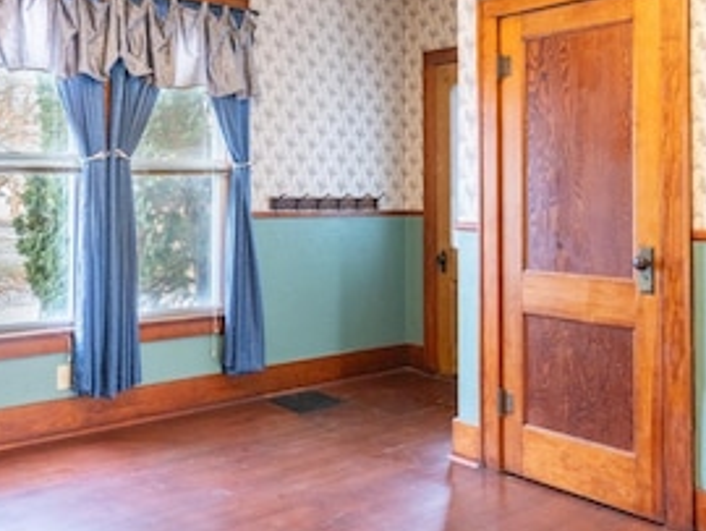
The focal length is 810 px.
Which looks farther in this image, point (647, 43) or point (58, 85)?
point (58, 85)

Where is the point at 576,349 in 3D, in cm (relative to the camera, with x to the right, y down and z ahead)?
(93, 34, 369)

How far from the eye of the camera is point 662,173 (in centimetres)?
334

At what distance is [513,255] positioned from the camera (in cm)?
385

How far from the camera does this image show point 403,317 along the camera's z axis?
6064 mm

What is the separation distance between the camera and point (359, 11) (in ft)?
18.4

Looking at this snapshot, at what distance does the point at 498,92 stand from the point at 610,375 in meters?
1.34

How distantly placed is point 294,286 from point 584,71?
245 cm

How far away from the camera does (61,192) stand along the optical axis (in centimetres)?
420

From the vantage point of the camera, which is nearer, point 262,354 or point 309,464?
point 309,464

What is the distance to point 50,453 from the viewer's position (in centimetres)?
395

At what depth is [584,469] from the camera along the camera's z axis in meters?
3.68

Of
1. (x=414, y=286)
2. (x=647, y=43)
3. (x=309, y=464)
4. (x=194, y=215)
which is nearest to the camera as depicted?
(x=647, y=43)

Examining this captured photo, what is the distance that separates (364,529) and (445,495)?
0.54m

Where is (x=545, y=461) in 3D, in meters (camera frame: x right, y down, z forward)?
(0.81, 0.84, 3.81)

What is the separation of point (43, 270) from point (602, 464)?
283 centimetres

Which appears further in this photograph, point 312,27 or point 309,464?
point 312,27

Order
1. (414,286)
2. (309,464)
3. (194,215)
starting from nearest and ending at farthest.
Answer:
1. (309,464)
2. (194,215)
3. (414,286)

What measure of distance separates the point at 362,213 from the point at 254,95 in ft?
4.06

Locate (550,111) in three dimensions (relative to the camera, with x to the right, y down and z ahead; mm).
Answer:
(856, -699, 3678)

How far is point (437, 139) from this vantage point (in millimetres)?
5846

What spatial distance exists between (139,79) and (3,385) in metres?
1.76

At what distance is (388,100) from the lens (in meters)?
5.82
